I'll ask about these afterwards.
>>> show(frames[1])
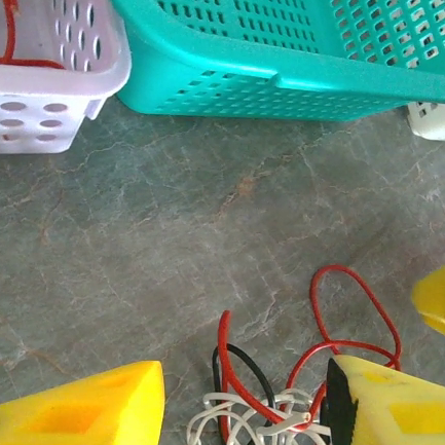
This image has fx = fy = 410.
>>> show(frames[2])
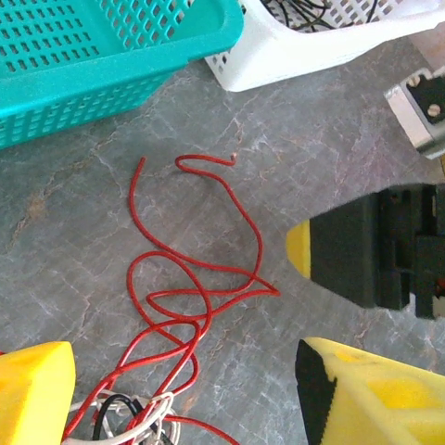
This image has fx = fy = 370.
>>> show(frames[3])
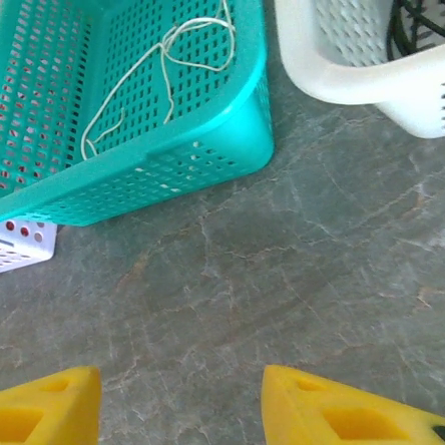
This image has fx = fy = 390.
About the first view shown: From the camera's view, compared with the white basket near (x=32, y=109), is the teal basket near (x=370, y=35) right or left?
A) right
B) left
A
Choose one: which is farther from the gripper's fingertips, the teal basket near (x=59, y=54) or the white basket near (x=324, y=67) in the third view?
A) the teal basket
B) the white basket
A
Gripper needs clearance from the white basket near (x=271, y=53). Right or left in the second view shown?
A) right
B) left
B
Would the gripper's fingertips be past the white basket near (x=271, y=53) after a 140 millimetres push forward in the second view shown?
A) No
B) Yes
A
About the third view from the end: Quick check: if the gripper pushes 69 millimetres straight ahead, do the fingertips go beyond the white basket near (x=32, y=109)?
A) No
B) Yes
A
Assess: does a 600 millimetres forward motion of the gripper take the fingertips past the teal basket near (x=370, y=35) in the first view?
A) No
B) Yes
B
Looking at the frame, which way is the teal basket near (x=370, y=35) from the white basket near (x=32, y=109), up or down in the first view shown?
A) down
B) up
B
